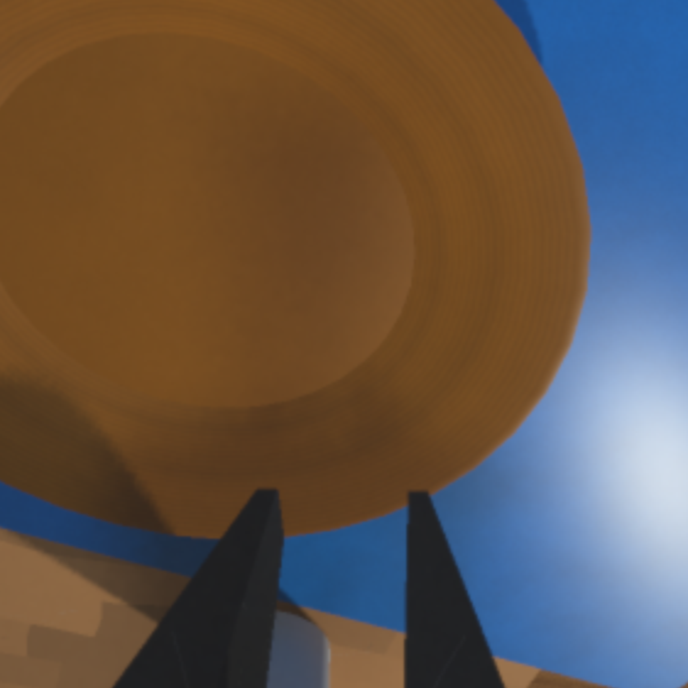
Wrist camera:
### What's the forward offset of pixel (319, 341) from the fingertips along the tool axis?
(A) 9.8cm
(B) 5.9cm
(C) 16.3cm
(A)

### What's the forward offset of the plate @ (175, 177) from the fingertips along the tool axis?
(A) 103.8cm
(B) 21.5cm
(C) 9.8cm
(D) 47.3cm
(C)

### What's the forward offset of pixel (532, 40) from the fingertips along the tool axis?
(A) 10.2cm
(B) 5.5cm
(A)

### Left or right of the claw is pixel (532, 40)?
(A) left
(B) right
(B)

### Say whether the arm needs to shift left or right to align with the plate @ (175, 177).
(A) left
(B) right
(A)

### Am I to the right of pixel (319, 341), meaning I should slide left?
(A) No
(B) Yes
(B)

